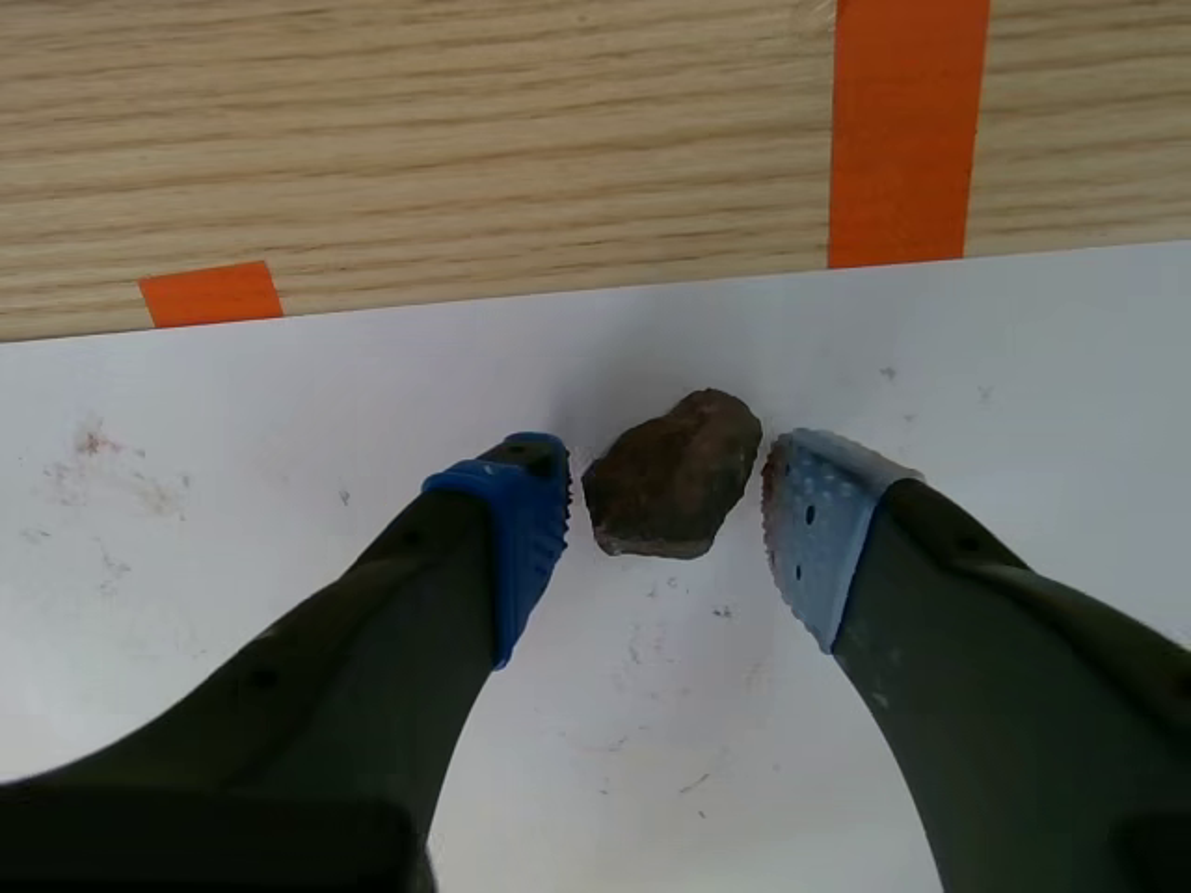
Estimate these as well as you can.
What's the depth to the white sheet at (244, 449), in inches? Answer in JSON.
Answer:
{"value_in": 4.7}
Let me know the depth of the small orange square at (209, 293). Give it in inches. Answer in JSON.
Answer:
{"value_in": 4.3}
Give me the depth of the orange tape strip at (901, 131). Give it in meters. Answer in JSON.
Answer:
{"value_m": 0.101}
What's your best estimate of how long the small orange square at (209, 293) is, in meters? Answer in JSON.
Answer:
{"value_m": 0.020}
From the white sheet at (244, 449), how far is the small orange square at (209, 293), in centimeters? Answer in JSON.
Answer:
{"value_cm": 2.5}
